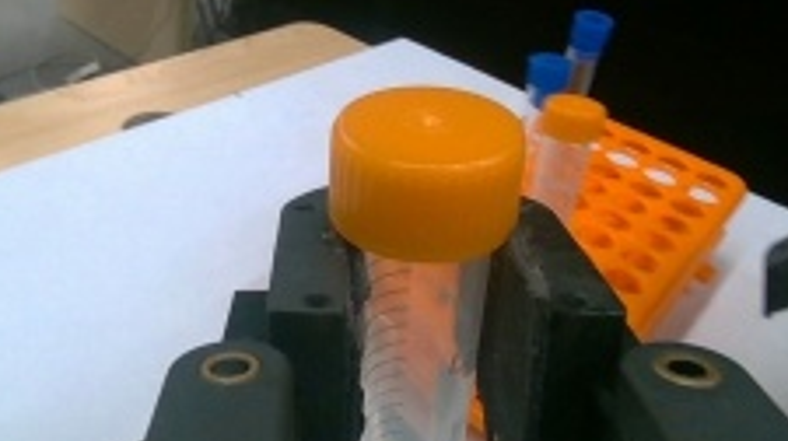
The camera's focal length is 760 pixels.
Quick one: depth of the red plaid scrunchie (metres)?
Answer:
no red plaid scrunchie visible
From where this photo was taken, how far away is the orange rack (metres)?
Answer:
about 0.388 m
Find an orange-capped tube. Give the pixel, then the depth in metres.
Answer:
x=569, y=120, 0.257 m
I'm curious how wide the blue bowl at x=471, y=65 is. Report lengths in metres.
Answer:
can't see any blue bowl
